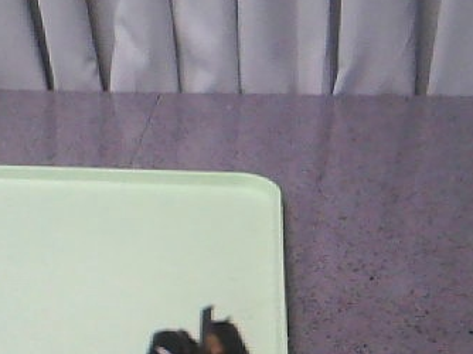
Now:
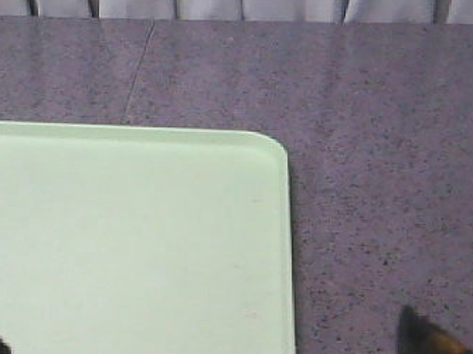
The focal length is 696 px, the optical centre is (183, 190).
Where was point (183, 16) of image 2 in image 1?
[186, 90]
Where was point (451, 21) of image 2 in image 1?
[430, 93]
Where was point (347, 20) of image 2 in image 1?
[336, 92]
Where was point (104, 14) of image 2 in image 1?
[114, 89]
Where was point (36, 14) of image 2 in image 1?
[52, 89]
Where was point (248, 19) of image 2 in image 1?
[245, 92]
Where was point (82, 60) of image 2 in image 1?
[94, 123]
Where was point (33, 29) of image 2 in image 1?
[49, 100]
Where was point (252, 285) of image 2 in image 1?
[249, 294]
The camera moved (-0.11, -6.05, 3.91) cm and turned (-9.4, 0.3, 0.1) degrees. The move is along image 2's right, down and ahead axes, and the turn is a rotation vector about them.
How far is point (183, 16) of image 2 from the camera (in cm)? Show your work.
In image 1: (186, 90)
Lens distortion: small
Without the rotation = (186, 90) rotated by (9.4, -0.3, -0.1) degrees = (182, -30)
Disparity in y = -30 - 16 = -46 px
Pixels from centre = -30 - 190 = -220 px
Depth = (focal length * move down - pixels from centre * move ahead) / disparity = (696 * (-6.05) - (-220) * 3.91) / (-46) = (-4210.8 - (-860.2)) / (-46) = -3350.6 / (-46) = 72.8 cm
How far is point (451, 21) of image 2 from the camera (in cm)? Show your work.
In image 1: (430, 93)
Lens distortion: small
Without the rotation = (430, 93) rotated by (9.4, -0.3, -0.1) degrees = (435, -27)
Disparity in y = -27 - 21 = -48 px
Pixels from centre = -27 - 190 = -217 px
Depth = (focal length * move down - pixels from centre * move ahead) / disparity = (696 * (-6.05) - (-217) * 3.91) / (-48) = (-4210.8 - (-848.47)) / (-48) = -3362.33 / (-48) = 70.0 cm
